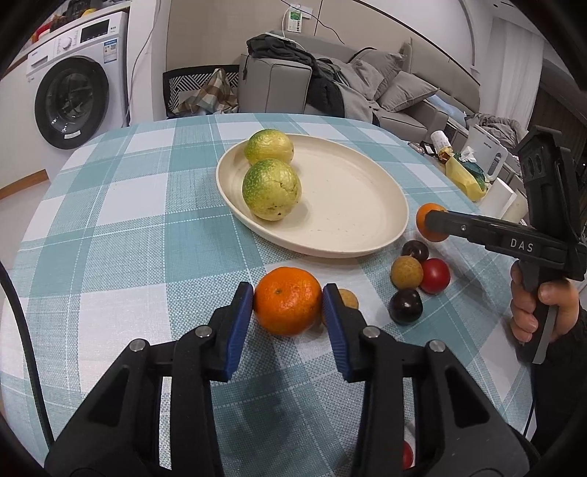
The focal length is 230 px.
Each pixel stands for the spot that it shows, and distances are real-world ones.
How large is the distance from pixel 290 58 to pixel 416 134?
3.665 feet

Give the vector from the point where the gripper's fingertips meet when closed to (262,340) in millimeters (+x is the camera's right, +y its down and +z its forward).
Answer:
(-18, 45, 18)

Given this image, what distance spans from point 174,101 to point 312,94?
3.837 feet

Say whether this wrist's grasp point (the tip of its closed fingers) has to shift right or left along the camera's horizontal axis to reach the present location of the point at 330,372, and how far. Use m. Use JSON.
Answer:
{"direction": "right", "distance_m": 0.031}

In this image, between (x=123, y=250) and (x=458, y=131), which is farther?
(x=458, y=131)

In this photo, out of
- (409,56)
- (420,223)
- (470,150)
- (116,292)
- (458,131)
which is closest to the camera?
(116,292)

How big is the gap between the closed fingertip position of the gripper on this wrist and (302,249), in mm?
55

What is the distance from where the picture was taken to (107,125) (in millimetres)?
885

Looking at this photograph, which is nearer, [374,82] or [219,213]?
[219,213]

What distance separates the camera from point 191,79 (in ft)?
4.513

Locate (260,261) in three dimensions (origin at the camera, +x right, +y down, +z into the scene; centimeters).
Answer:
(-2.4, 2.7, 19.7)

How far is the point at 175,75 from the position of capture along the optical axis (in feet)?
4.221

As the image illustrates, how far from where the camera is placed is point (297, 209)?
23.5 centimetres

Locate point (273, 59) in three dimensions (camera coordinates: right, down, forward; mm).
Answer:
(-71, -879, 913)

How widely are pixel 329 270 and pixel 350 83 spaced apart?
145.0cm

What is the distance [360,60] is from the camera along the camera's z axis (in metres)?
1.269

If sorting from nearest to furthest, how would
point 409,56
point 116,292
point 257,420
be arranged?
point 257,420, point 116,292, point 409,56

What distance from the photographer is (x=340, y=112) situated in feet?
3.642

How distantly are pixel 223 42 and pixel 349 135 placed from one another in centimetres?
158.4

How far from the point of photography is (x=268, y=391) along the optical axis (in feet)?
0.402

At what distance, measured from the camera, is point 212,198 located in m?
0.246

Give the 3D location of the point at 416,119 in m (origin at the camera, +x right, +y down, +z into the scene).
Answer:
(1.116, -0.963, 1.553)

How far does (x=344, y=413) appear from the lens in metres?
0.115

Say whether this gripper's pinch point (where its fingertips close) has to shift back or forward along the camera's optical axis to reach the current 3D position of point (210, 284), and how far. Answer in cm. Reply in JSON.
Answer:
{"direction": "forward", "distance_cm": 4.2}

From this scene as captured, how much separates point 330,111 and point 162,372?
51.50 inches

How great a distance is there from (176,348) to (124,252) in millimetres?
161

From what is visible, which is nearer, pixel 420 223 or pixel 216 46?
pixel 420 223
